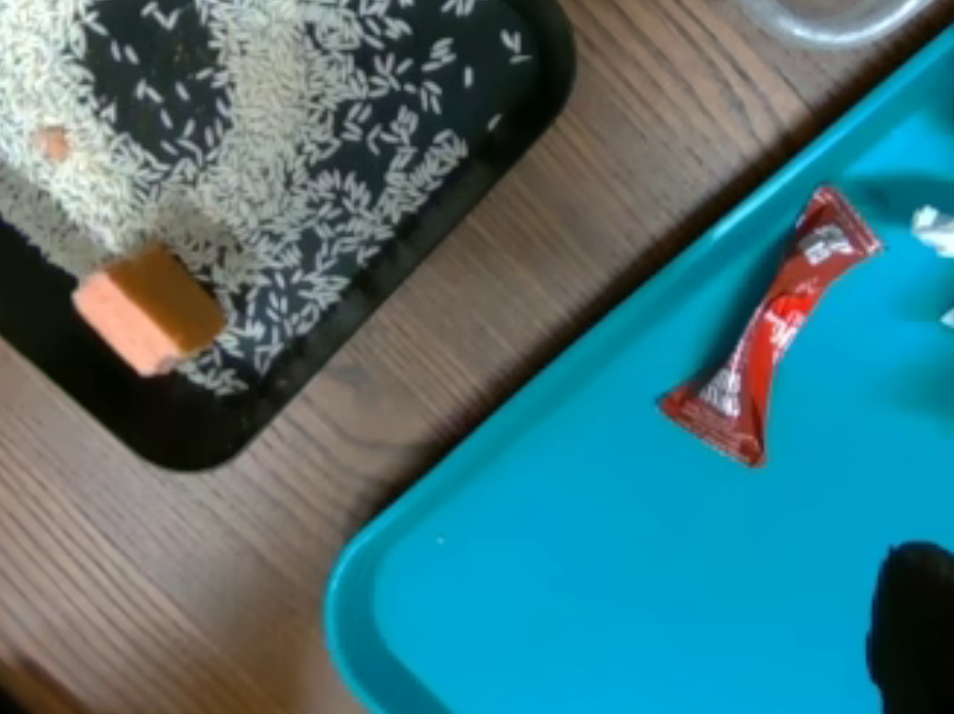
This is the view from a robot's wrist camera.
[request] Should the end effector go left or right so it's aligned with the orange cube @ (144, 302)?
[reply] left
[request] Should the end effector go left or right so it's aligned with the small red packet @ (718, 411)?
[reply] right
[request] How far should I advance the hand so its fingertips are level with the orange cube @ (144, 302)?
[reply] 181 mm
[request] please estimate depth for the small red packet @ (718, 411)
[reply] 291 mm
